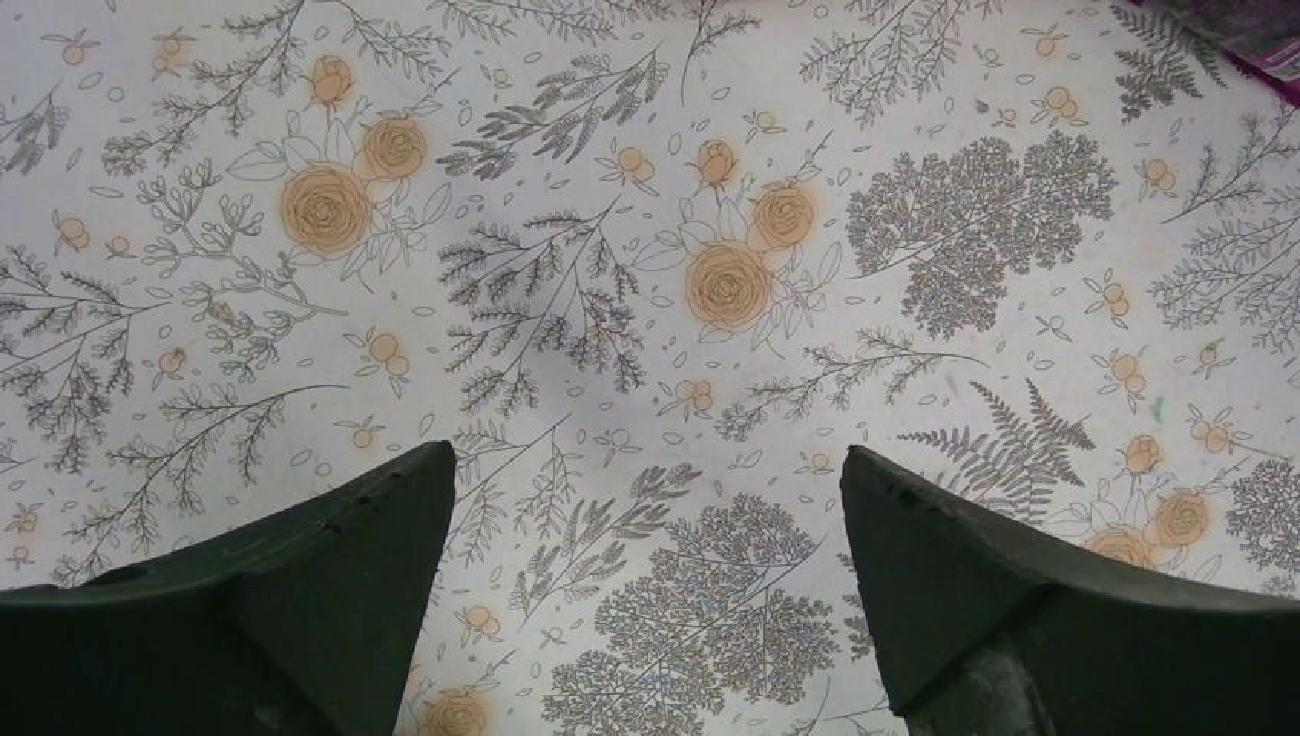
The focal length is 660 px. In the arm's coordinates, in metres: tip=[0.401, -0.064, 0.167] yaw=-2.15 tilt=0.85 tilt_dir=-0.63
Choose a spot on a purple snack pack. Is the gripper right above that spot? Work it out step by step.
Purple snack pack: pixel (1265, 34)
Spot straight below the gripper: (629, 407)
Gap right in the image ≈ 0.273 m
Gap up in the image ≈ 0.163 m
Image right, in the arm's axes = (cos(yaw), sin(yaw)) = (cos(-2.15), sin(-2.15)) = (-0.547, -0.837)
Image up, in the arm's axes = (-sin(yaw), cos(yaw)) = (0.837, -0.547)
Move = gap right · image right + gap up · image up = 0.273 · (-0.547, -0.837) + 0.163 · (0.837, -0.547) = (-0.013, -0.318) m
Target = tip + move = (0.401, -0.064) + (-0.013, -0.318) = (0.388, -0.382) m
Distance to move = √((-0.013)² + (-0.318)²) = 0.318 m
Lined up (within 0.02 m)? 0.318 ≥ 0.02, so no
